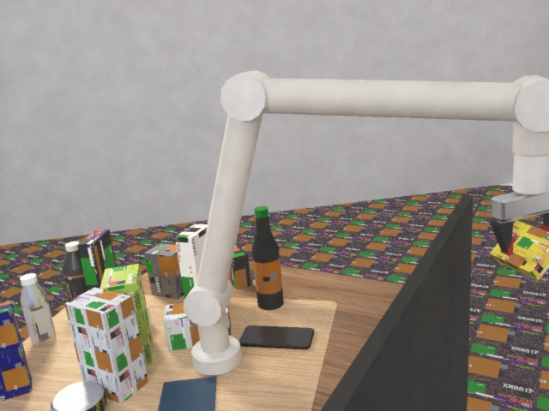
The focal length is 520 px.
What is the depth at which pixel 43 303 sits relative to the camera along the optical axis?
1.078 metres

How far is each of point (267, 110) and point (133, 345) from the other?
0.467 m

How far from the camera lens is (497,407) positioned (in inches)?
83.71

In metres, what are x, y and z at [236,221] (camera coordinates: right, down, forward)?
(-0.064, 0.027, 0.871)

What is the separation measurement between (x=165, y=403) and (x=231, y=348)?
0.503 feet

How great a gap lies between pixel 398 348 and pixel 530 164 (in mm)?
325

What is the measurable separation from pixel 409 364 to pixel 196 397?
14.80 inches

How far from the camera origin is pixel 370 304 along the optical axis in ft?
3.757

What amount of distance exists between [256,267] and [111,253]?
14.40 inches

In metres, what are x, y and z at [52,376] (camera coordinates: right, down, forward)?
(-0.423, 0.326, 0.989)

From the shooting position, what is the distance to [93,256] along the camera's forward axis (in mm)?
1155

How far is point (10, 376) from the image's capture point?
92.4 centimetres

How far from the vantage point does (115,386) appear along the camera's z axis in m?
0.884

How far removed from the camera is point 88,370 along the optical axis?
0.911m

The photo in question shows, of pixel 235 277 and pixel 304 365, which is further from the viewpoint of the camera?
pixel 235 277

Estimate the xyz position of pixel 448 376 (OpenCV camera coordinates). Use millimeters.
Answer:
(333, 328, 993)

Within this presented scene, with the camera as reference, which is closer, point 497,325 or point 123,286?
point 123,286

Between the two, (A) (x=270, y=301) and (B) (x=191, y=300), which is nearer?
(B) (x=191, y=300)

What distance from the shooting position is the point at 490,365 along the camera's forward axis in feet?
7.843

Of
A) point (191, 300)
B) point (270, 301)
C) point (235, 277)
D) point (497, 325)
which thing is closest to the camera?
point (191, 300)

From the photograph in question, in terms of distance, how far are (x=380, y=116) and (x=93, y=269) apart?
0.743m

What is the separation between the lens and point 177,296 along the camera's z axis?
4.087 ft

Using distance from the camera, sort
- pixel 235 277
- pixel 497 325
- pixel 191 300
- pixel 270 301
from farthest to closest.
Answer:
1. pixel 497 325
2. pixel 235 277
3. pixel 270 301
4. pixel 191 300
